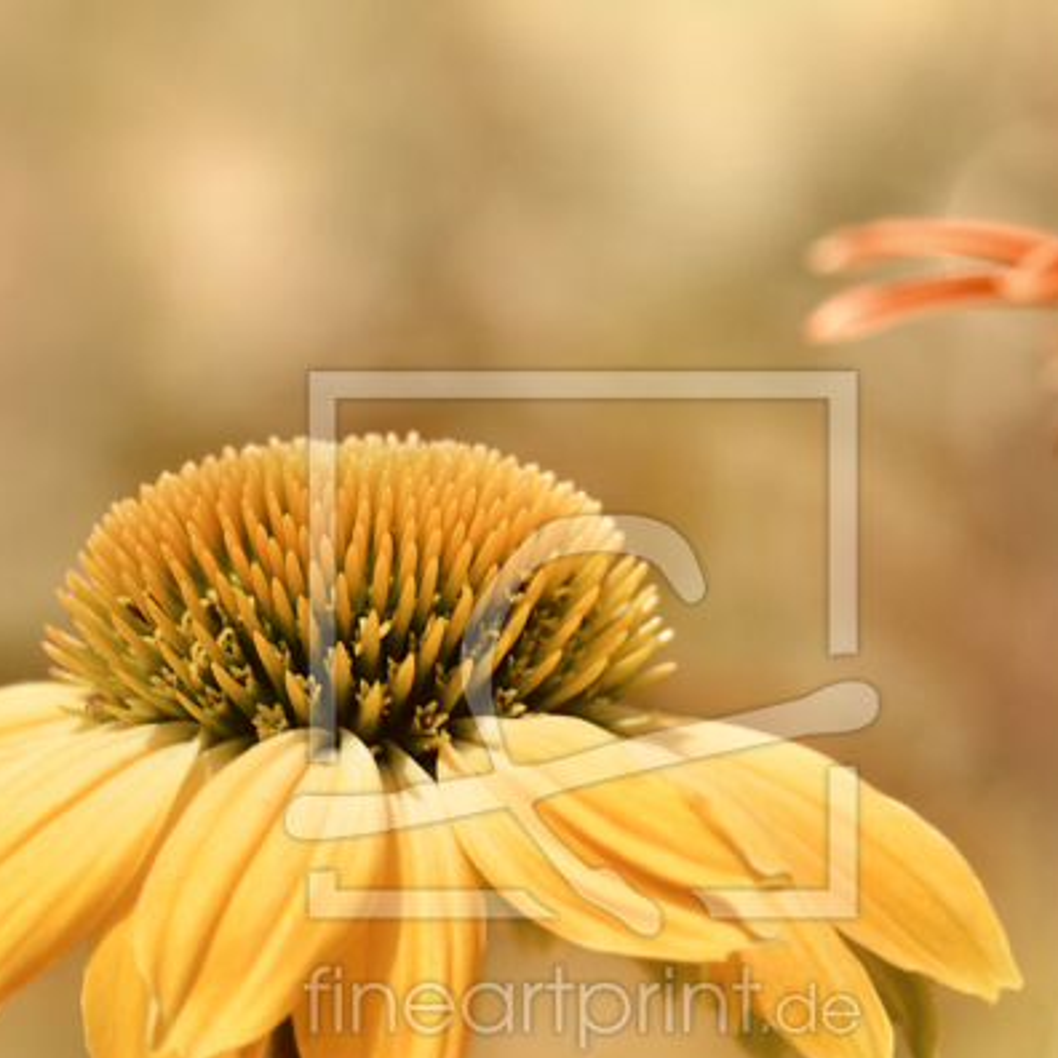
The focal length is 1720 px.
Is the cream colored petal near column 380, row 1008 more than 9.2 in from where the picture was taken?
Nope.

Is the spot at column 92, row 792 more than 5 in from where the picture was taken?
Nope.

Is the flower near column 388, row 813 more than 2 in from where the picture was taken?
Yep.

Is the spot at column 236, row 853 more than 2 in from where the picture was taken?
Yep.

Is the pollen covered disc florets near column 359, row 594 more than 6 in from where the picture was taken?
Nope.

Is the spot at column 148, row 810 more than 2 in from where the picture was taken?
Yep.

